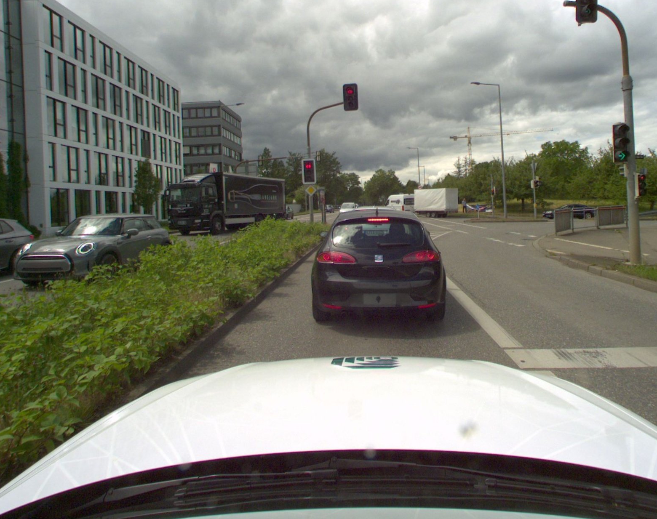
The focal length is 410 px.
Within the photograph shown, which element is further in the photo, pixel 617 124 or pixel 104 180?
pixel 104 180

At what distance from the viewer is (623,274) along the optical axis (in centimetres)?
737

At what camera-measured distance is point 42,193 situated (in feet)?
105

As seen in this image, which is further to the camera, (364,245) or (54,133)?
(54,133)

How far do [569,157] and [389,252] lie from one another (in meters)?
65.5

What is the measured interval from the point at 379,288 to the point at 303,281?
3.70 m

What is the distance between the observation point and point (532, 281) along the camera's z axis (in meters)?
7.61

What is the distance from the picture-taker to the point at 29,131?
3140 cm

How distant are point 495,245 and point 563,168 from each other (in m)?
53.9

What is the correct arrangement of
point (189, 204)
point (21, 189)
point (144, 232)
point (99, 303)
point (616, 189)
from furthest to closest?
point (616, 189) → point (21, 189) → point (189, 204) → point (144, 232) → point (99, 303)

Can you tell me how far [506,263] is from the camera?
10.0 meters

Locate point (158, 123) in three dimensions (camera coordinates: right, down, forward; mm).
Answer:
(-20409, -16392, 49380)

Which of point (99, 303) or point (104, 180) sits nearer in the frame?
point (99, 303)

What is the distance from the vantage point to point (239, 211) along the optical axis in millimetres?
24968

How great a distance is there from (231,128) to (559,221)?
72.0 meters

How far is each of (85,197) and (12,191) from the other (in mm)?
6635

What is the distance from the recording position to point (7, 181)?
3035cm

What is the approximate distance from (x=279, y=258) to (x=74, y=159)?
113 ft

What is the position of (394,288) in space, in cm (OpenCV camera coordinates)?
(78, 32, 476)

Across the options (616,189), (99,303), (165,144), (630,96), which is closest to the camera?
(99,303)

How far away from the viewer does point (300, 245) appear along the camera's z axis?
436 inches

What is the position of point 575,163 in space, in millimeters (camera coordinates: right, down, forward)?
(37878, -14270, 58218)

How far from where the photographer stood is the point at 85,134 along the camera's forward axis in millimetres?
36550
